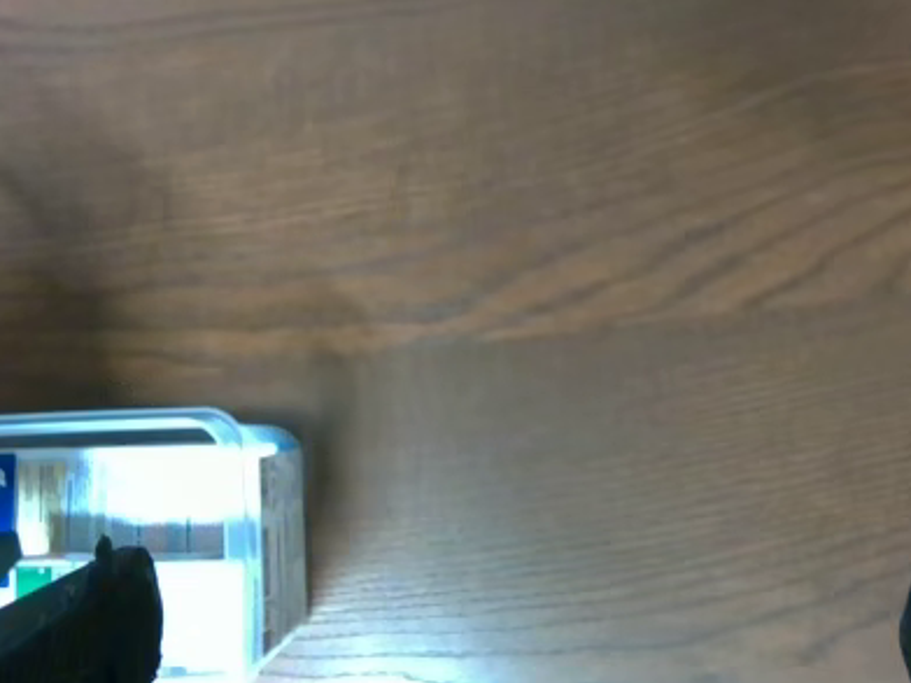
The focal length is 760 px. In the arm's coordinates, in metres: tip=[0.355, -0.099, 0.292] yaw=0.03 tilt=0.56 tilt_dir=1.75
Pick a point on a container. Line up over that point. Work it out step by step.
Container: at (175, 479)
Going straight down, the gripper lands at: (583, 479)
Offset right in the image ≈ -0.203 m
Offset up in the image ≈ -0.002 m
Image right, in the arm's axes = (cos(yaw), sin(yaw)) = (cos(0.03), sin(0.03)) = (1.000, 0.030)
Image up, in the arm's axes = (-sin(yaw), cos(yaw)) = (-0.030, 1.000)
Move = offset right * image right + offset up * image up = -0.203 * (1.000, 0.030) + (-0.002) * (-0.030, 1.000) = (-0.203, -0.008) m
Target = tip + move = (0.355, -0.099) + (-0.203, -0.008) = (0.152, -0.107) m
Length of the move = sqrt((-0.203)^2 + (-0.008)^2) = 0.203 m
Lined up before the move (within 0.02 m)? 0.203 >= 0.02, so no
